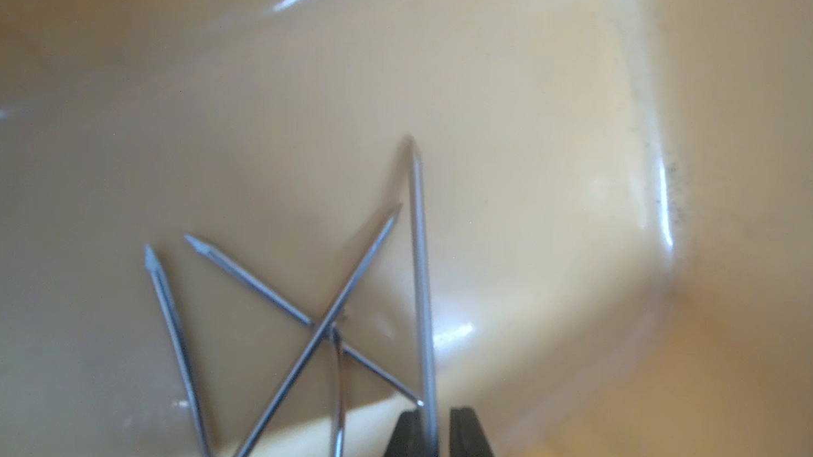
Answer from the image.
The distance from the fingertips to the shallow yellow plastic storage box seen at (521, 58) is 9.2 centimeters.
